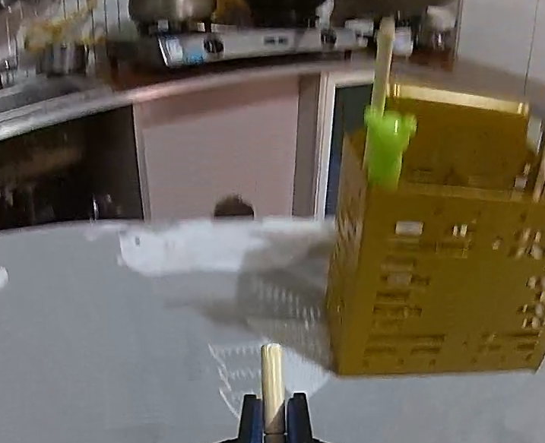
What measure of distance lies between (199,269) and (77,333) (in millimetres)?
109

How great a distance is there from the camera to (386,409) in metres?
0.257

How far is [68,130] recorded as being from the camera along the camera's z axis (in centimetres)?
98.5

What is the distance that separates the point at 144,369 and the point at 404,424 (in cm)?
16.2

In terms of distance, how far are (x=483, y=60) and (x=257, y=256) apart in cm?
183.5

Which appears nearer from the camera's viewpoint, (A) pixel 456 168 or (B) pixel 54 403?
(B) pixel 54 403

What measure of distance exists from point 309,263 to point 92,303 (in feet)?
0.566

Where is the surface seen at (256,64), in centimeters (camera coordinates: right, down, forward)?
(-4.2, -41.8, 120.3)

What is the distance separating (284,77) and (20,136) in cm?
74.0

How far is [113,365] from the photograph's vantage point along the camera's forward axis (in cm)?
27.6

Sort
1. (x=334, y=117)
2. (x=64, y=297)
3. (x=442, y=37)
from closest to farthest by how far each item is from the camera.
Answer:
(x=64, y=297), (x=334, y=117), (x=442, y=37)

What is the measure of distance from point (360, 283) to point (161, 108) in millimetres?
920

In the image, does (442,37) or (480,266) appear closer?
(480,266)

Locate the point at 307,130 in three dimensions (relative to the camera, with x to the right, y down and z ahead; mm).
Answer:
(107, -284, 1437)

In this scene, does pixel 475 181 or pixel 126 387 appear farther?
pixel 475 181

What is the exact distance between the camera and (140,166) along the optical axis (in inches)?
42.04

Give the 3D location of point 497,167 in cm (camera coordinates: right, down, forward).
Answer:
(15.4, -4.1, 29.7)

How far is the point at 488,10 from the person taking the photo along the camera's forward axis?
169.1cm

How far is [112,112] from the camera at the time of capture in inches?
40.35

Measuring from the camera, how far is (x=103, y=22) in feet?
4.541

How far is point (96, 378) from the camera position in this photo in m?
0.265

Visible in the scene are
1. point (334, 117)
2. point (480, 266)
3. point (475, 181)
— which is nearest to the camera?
point (480, 266)

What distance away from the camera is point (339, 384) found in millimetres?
274
